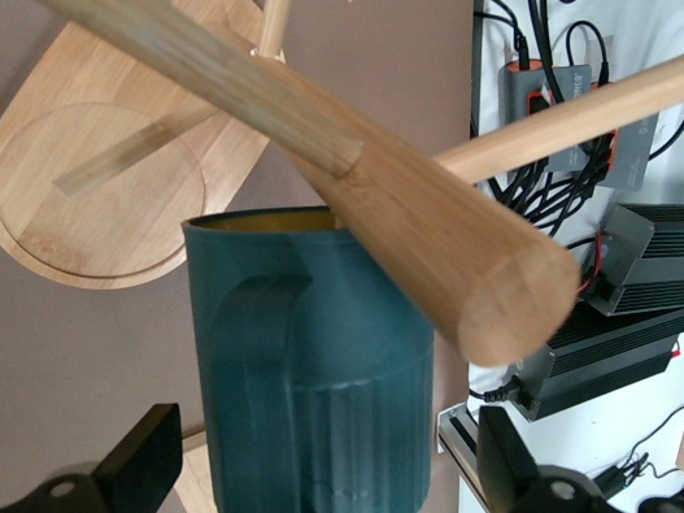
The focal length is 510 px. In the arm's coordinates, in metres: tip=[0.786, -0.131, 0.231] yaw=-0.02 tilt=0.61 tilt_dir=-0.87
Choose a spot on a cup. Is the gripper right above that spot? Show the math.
Cup: pixel (331, 357)
Where the gripper would land: (329, 434)
Gap right in the picture ≈ -0.003 m
Gap up in the picture ≈ 0.046 m
Picture right, in the arm's axes = (cos(yaw), sin(yaw)) = (cos(-0.02), sin(-0.02)) = (1.000, -0.020)
Picture up, in the arm's axes = (-sin(yaw), cos(yaw)) = (0.020, 1.000)
Move = gap right · picture right + gap up · picture up = -0.003 · (1.000, -0.020) + 0.046 · (0.020, 1.000) = (-0.002, 0.046) m
Goal = tip + move = (0.786, -0.131) + (-0.002, 0.046) = (0.784, -0.085) m
Distance to move = √((-0.002)² + 0.046²) = 0.046 m
Lined up (within 0.02 m)? 0.046 ≥ 0.02, so no
